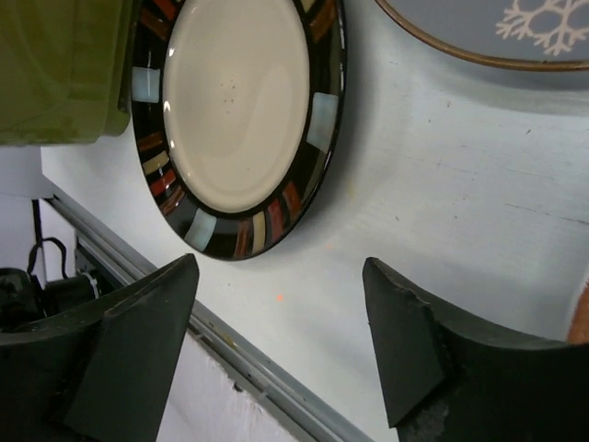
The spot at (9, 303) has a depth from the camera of 38.9 centimetres.
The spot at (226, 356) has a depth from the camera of 31.9 centimetres.
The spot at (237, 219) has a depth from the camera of 24.8 centimetres.
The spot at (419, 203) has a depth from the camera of 17.5 centimetres.
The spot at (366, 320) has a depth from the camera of 20.6 centimetres.
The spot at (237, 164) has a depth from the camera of 25.7 centimetres.
